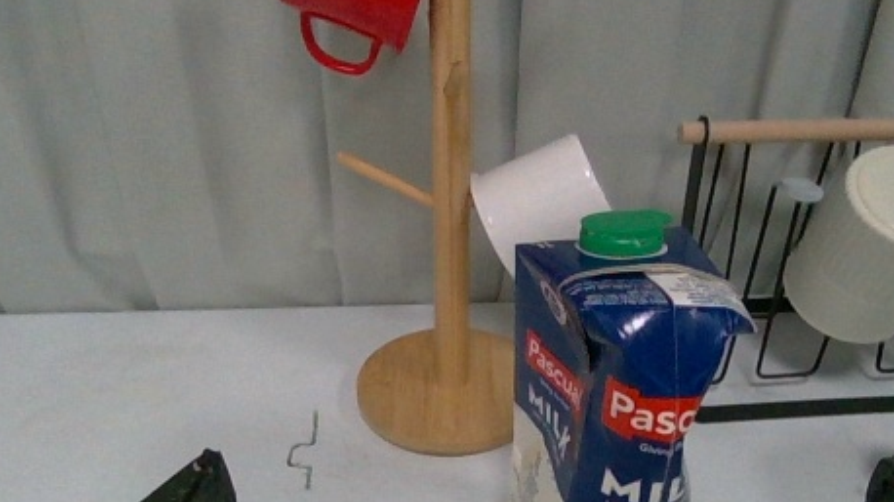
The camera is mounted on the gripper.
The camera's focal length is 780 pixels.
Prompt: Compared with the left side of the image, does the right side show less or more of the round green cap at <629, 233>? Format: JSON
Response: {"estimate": "more"}

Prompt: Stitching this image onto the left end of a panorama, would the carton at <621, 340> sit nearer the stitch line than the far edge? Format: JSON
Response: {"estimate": "yes"}

